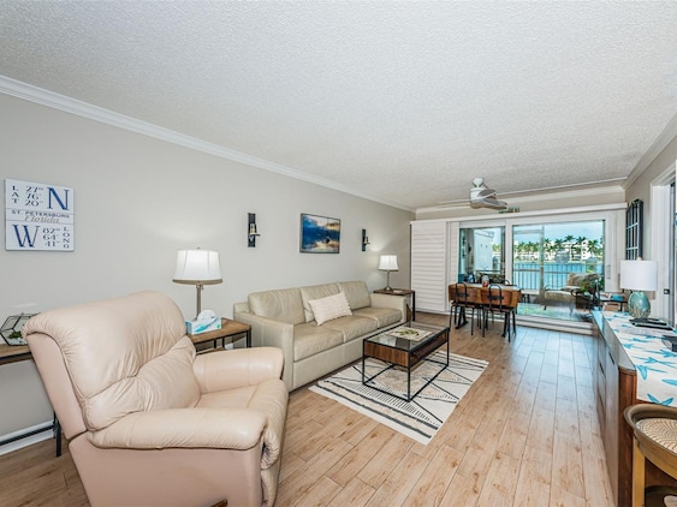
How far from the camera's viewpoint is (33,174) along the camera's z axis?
2.18 m

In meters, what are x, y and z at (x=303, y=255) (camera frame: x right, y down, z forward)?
(-0.49, 0.02, 4.18)

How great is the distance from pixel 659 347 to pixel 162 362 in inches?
119

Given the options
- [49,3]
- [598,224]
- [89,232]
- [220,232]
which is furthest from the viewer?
[598,224]

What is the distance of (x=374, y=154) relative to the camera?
3233mm

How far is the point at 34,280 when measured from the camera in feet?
7.22

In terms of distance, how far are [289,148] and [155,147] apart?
1244 mm

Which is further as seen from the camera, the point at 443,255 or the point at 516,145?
the point at 443,255

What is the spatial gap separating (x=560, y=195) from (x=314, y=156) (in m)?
4.53

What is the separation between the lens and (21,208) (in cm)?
213

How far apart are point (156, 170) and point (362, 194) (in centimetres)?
321

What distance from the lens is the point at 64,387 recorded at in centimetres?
130

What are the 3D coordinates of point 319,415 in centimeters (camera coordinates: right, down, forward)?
(-15, 135, 237)

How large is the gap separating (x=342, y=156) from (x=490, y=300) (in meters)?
3.35

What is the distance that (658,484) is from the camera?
1.27 m

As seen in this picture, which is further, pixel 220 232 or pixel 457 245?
pixel 457 245

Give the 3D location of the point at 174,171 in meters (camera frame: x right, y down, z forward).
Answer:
(-1.60, -0.81, 2.88)

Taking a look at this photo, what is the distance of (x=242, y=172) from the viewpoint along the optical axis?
341 centimetres

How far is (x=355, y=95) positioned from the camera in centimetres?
203

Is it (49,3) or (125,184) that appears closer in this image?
(49,3)

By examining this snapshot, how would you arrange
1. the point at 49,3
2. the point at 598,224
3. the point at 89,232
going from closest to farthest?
the point at 49,3 < the point at 89,232 < the point at 598,224

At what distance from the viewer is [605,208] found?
13.9ft

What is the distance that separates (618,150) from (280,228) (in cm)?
399
